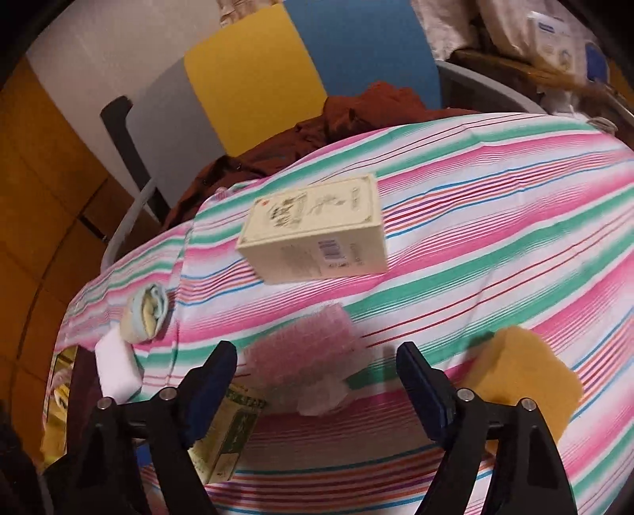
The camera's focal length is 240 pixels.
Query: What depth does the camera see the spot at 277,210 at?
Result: 162 millimeters.
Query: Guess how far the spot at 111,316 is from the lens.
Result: 274 millimeters.
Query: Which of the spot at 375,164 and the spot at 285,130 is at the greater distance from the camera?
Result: The spot at 285,130.
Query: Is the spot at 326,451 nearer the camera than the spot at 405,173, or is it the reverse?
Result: The spot at 326,451.
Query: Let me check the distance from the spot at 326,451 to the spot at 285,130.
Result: 782 millimeters.
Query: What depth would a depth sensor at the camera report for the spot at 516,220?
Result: 140 millimeters.
